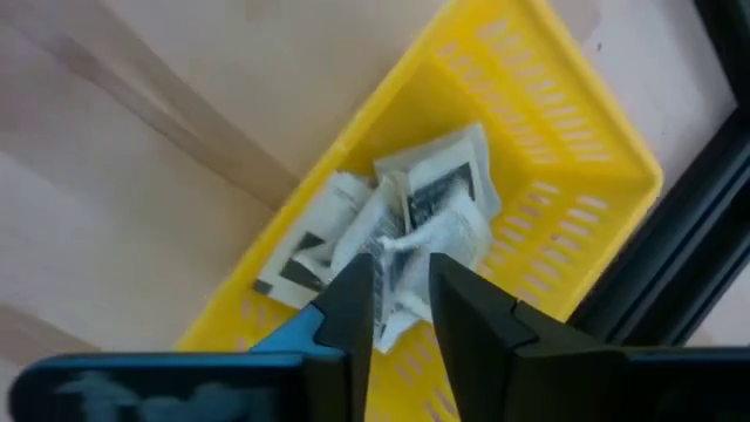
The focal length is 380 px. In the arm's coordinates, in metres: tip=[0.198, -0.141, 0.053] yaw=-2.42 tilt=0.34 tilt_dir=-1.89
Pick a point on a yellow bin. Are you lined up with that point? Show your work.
Yellow bin: pixel (493, 69)
Spot straight below the gripper: (372, 238)
Offset right in the image ≈ 0.049 m
Offset up in the image ≈ 0.063 m
Image right, in the arm's axes = (cos(yaw), sin(yaw)) = (cos(-2.42), sin(-2.42)) = (-0.751, -0.661)
Image up, in the arm's axes = (-sin(yaw), cos(yaw)) = (0.661, -0.751)
Move = offset right × image right + offset up × image up = 0.049 × (-0.751, -0.661) + 0.063 × (0.661, -0.751) = (0.005, -0.080) m
Goal = tip + move = (0.198, -0.141) + (0.005, -0.080) = (0.203, -0.221) m
Distance to move = √(0.005² + (-0.080)²) = 0.080 m
Lined up (within 0.02 m)? 0.080 ≥ 0.02, so no
